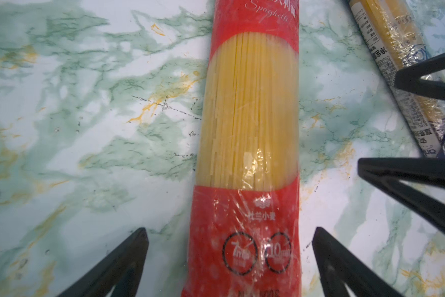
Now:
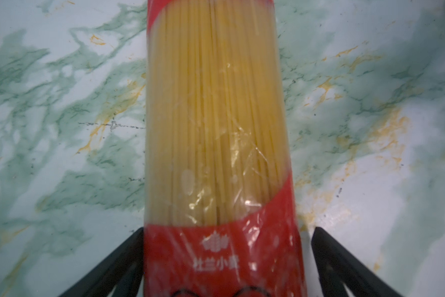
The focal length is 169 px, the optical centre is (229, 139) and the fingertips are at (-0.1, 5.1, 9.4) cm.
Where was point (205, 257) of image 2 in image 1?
[255, 211]
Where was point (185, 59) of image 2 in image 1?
[249, 77]
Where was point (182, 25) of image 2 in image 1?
[248, 52]
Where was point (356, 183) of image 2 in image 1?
[326, 184]
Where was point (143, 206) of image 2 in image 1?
[185, 177]
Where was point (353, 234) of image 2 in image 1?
[321, 216]
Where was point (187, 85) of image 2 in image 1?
[250, 95]
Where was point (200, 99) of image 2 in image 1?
[258, 107]
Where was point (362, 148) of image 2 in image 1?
[331, 163]
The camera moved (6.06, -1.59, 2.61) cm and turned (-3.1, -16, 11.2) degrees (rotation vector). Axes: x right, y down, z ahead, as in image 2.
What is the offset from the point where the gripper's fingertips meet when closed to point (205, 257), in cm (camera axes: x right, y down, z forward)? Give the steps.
Same point in image 1: (255, 211)
Lens distortion: small
Without the rotation = (255, 211) rotated by (3.1, 16, -11.2) degrees = (320, 195)
Parallax in x = 320 − 205 = 115 px
Pixels from centre = 320 − 229 = 91 px
Depth = (focal length × move right − pixels from centre × move ahead) ÷ parallax = (169 × 6.06 − 91 × 2.61) ÷ 115 = (1024.14 − 237.51) ÷ 115 = 786.63 ÷ 115 = 6.8 cm
Right of the camera ≈ -1.0 cm
Down from the camera ≈ 4.5 cm
Offset = (right, down, depth) − fingertips = (-1.0, 4.5, 6.8) − (-0.1, 5.1, 9.4) = (-0.9, -0.6, -2.6) cm
Would the fingertips close on that exact spot? maybe
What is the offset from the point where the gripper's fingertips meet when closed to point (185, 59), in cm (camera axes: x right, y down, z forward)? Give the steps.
Same point in image 1: (249, 77)
Lens distortion: small
Without the rotation = (249, 77) rotated by (3.1, 16, -11.2) degrees = (286, 54)
Parallax in x = 286 − 185 = 101 px
Pixels from centre = 286 − 229 = 57 px
Depth = (focal length × move right − pixels from centre × move ahead) ÷ parallax = (169 × 6.06 − 57 × 2.61) ÷ 101 = (1024.14 − 148.77) ÷ 101 = 875.37 ÷ 101 = 8.7 cm
Right of the camera ≈ -2.3 cm
Down from the camera ≈ -3.8 cm
Offset = (right, down, depth) − fingertips = (-2.3, -3.8, 8.7) − (-0.1, 5.1, 9.4) = (-2.2, -8.9, -0.7) cm
Would the fingertips close on that exact spot? no
